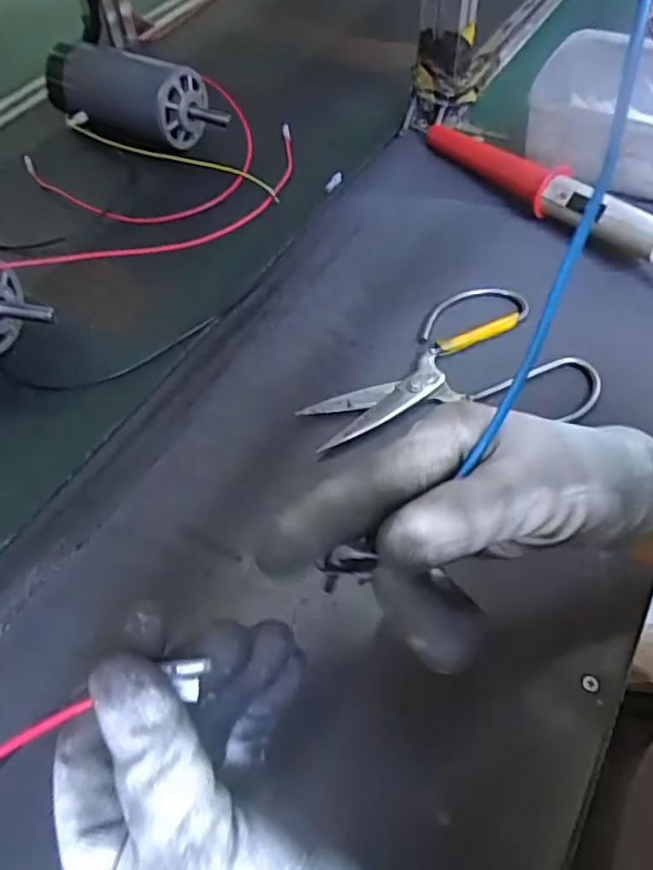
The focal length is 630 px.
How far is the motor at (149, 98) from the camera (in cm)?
65.2
